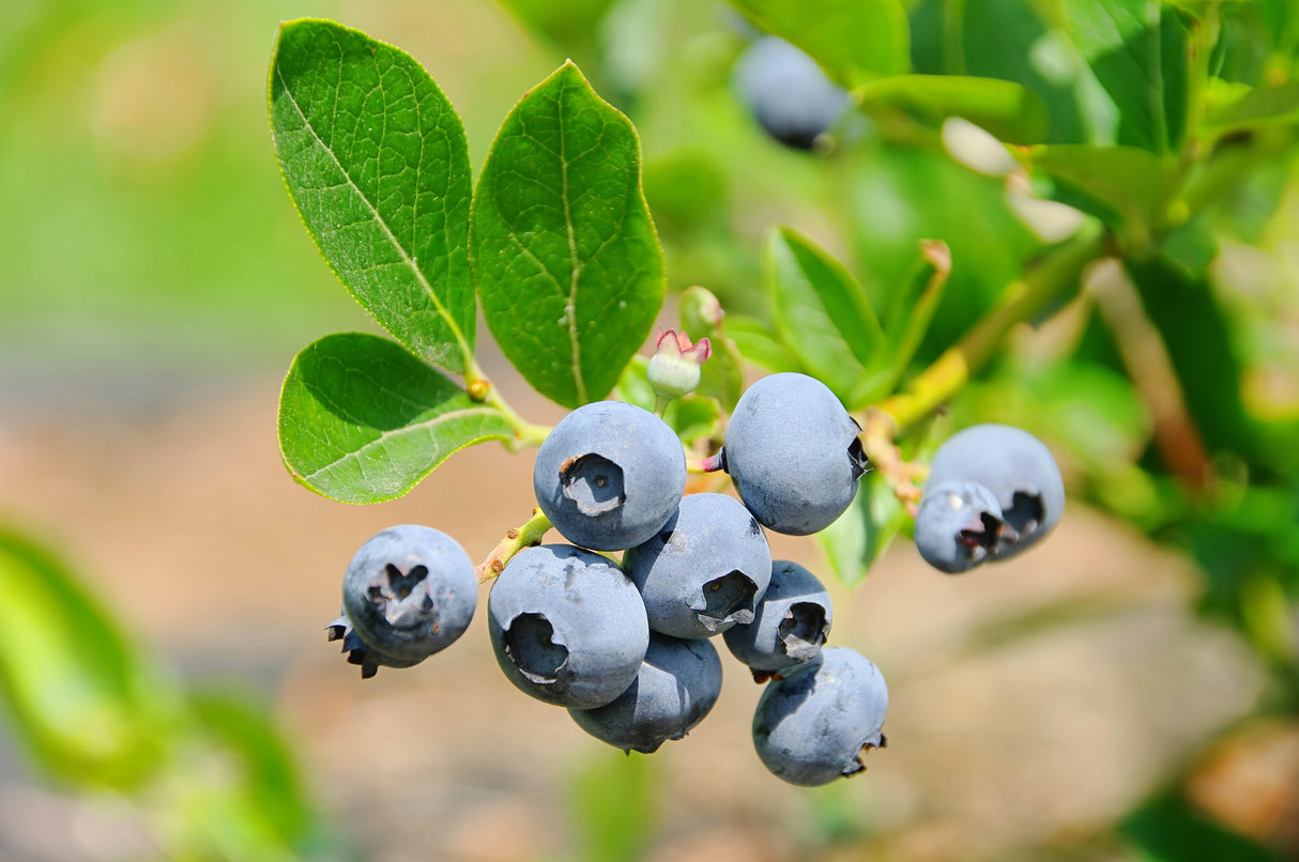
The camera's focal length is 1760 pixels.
The ripe blue berry at (566, 626) sits 16 centimetres from the camera.
The blueberry cluster at (692, 574) appears at a camera distance of 17 centimetres.
From the viewpoint of this photo, the blueberry at (793, 453) is 17 centimetres away.
Given the surface at (1213, 174) and the surface at (942, 548), the farther one from the lens is the surface at (1213, 174).
The surface at (302, 56) is at a depth of 17 centimetres.
Measured point to point, the blueberry at (793, 453) and the ripe blue berry at (566, 626) are 3 centimetres apart.
The surface at (673, 586) appears at a camera distance of 17 centimetres.
